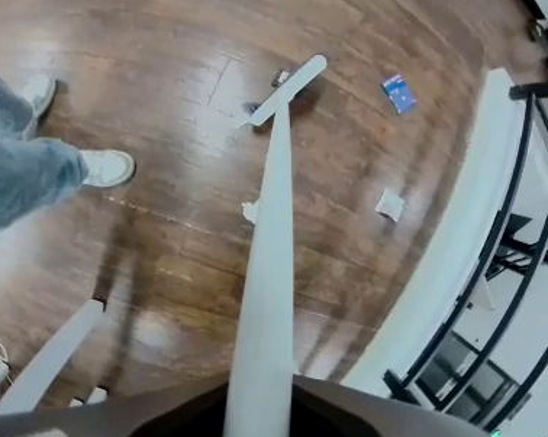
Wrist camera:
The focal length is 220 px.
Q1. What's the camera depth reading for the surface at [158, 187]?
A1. roughly 600 mm

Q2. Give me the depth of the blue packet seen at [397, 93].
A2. roughly 681 mm

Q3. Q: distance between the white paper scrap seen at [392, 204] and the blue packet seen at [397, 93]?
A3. roughly 392 mm

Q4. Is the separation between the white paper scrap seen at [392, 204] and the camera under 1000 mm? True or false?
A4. true

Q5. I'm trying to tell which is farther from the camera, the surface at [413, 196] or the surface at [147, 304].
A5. the surface at [413, 196]

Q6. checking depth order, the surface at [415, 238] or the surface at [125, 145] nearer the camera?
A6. the surface at [125, 145]

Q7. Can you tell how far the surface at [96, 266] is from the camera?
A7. roughly 591 mm

